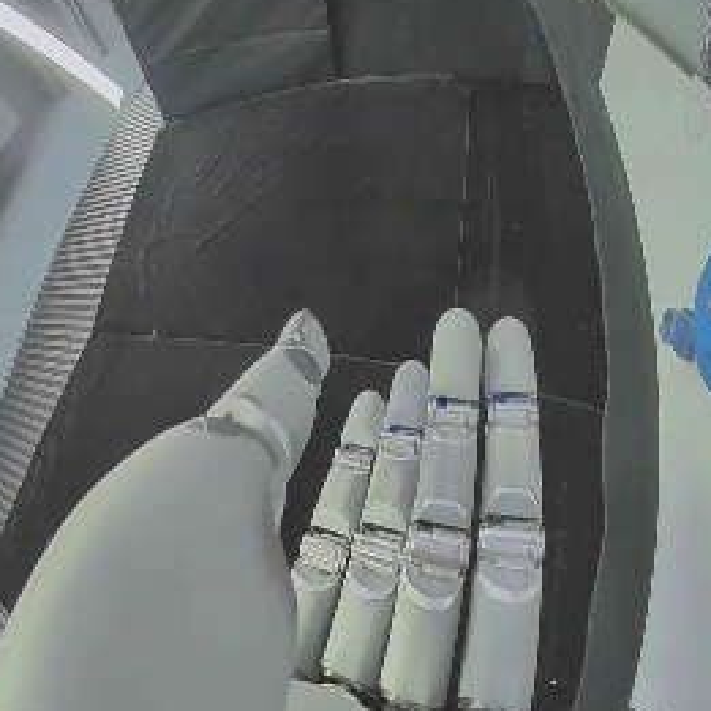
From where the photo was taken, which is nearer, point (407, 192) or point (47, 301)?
point (407, 192)

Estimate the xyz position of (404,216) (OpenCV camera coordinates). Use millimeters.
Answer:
(125, -269, 904)

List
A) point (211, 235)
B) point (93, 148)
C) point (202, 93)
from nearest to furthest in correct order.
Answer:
point (211, 235), point (202, 93), point (93, 148)

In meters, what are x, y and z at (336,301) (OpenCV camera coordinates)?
(-0.041, -0.098, 0.846)

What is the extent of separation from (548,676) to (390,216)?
839mm

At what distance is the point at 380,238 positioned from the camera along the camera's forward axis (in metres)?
0.890

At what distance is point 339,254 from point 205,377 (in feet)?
1.305

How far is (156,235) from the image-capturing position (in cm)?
107.7

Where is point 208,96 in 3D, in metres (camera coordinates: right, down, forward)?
(-0.495, -0.822, 1.253)

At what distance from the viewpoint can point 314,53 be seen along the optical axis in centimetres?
112.4

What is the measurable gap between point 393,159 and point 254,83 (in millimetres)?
611

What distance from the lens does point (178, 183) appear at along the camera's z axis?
1150mm

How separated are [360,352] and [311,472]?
0.746ft

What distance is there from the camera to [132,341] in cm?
93.0

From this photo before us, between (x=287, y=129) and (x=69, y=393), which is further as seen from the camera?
(x=287, y=129)

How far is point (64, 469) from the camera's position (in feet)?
2.573

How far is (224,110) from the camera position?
1.264 metres

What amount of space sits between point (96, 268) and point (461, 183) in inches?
47.64

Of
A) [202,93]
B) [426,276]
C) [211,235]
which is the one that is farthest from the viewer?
[202,93]

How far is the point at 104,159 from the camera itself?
1.455 metres

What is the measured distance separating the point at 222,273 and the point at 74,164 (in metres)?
1.312

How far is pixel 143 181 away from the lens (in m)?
1.219
